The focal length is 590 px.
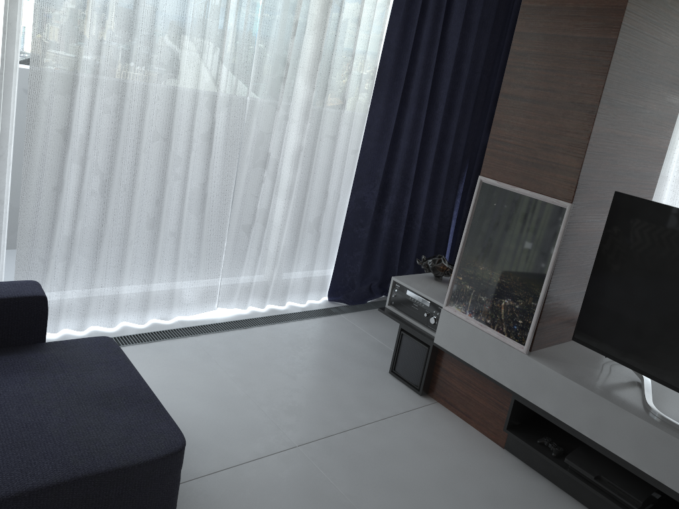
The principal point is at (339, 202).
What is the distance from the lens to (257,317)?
3.67 metres

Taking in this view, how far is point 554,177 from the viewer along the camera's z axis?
257cm

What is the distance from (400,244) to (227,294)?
1.39 m

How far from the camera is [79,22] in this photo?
262cm

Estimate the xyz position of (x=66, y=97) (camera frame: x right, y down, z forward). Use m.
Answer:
(-1.25, -0.48, 2.69)

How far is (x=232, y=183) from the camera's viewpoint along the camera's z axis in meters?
3.40

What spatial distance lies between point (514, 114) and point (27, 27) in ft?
7.58

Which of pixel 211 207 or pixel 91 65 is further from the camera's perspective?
pixel 211 207

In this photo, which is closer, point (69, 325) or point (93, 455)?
point (93, 455)

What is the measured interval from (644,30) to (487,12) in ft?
6.47

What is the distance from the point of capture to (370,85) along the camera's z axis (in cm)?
382

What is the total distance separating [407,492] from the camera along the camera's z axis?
7.67 ft

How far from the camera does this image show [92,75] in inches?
109

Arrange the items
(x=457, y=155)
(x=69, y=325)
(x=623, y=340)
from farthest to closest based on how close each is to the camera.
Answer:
(x=457, y=155)
(x=69, y=325)
(x=623, y=340)

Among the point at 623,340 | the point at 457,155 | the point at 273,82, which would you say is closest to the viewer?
the point at 623,340

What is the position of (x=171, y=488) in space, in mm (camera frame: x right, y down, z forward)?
(-549, 936, 1913)

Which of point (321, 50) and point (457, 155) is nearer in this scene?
point (321, 50)

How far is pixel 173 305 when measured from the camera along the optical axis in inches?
133

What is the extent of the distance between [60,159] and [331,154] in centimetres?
162

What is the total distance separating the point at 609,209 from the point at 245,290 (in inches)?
85.2

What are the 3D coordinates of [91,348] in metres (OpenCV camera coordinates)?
(-1.00, 0.59, 2.37)

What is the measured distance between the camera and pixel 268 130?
3.41m

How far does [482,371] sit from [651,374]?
0.72 metres
